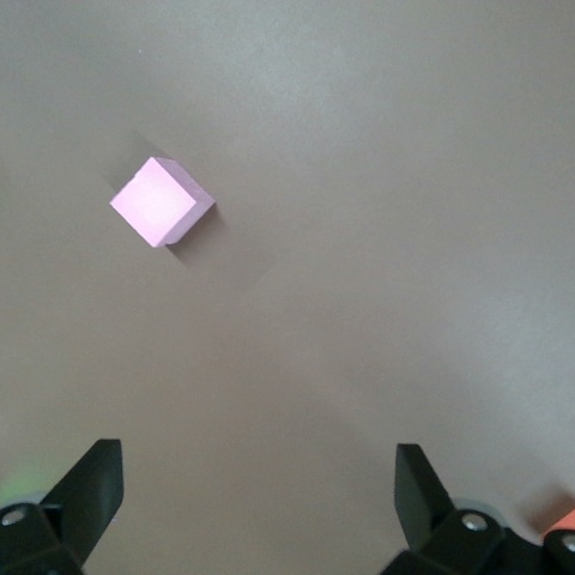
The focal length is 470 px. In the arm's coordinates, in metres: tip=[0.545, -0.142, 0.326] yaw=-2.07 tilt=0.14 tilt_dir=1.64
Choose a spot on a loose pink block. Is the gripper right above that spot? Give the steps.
Loose pink block: pixel (162, 201)
Going straight down, the gripper lands at: (316, 300)
Offset right in the picture ~ -0.138 m
Offset up in the picture ~ 0.103 m
Picture right, in the arm's axes = (cos(yaw), sin(yaw)) = (cos(-2.07), sin(-2.07)) = (-0.479, -0.878)
Picture up, in the arm's axes = (-sin(yaw), cos(yaw)) = (0.878, -0.479)
Move = offset right * picture right + offset up * picture up = -0.138 * (-0.479, -0.878) + 0.103 * (0.878, -0.479) = (0.157, 0.072) m
Goal = tip + move = (0.545, -0.142) + (0.157, 0.072) = (0.702, -0.070) m
Length of the move = sqrt(0.157**2 + 0.072**2) = 0.173 m
Lined up (within 0.02 m)? 0.173 >= 0.02, so no
